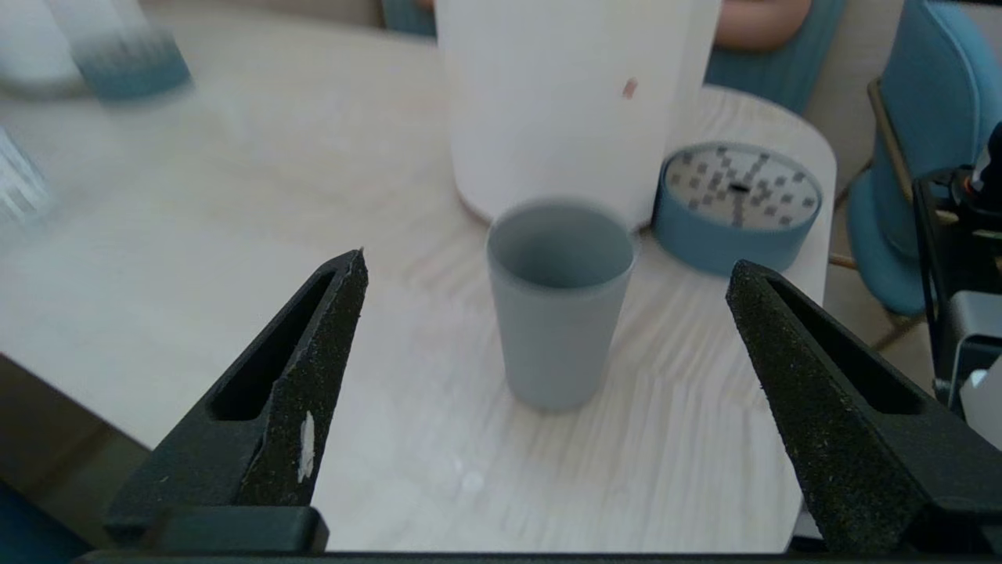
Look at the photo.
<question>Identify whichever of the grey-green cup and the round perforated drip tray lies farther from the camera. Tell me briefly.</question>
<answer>The more distant is the round perforated drip tray.</answer>
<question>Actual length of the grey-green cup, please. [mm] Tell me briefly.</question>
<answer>Somewhere around 130 millimeters.</answer>
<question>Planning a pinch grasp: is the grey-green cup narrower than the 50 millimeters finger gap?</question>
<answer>no</answer>
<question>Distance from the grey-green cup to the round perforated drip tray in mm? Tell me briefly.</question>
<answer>The distance is about 231 millimeters.</answer>
